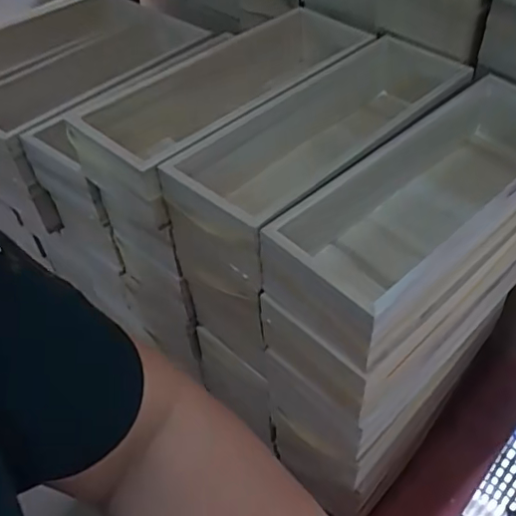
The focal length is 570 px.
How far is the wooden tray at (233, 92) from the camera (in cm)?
53.6
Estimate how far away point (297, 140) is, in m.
0.46
